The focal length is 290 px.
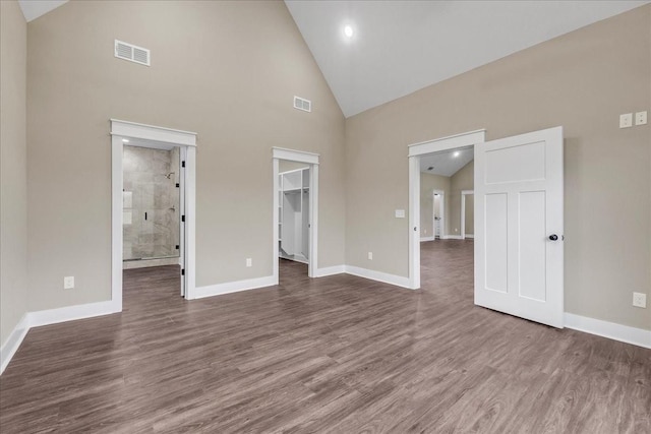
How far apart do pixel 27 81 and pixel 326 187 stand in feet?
12.8

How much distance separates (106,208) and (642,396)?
4815mm

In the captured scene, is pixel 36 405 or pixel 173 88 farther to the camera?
pixel 173 88

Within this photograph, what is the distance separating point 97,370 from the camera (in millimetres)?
2121

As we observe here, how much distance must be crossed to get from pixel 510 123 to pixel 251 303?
3787 mm

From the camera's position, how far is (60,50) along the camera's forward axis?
3023 mm

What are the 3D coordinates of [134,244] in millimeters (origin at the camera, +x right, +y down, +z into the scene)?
(-4170, 600, 6387)

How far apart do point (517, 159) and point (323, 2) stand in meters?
3.48

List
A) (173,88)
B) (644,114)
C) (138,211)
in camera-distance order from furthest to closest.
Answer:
1. (138,211)
2. (173,88)
3. (644,114)

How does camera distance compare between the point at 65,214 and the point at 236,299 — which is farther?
the point at 236,299

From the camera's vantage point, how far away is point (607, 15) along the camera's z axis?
8.91ft

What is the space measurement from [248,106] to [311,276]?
9.70 ft

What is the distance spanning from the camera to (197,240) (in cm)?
391

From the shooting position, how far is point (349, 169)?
5555 mm

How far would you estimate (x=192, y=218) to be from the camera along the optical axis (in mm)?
3863

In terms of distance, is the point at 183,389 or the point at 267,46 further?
the point at 267,46

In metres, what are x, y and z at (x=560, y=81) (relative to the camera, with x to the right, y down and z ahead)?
(2.43, -1.40, 3.01)

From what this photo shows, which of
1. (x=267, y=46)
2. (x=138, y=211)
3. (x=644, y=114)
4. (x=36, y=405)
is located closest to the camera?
(x=36, y=405)

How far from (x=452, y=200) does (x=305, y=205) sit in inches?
364

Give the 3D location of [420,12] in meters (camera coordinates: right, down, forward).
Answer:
(1.17, -2.51, 3.58)

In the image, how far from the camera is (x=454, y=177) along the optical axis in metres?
13.3

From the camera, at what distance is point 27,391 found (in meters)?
1.85

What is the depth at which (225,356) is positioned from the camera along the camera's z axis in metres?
2.34
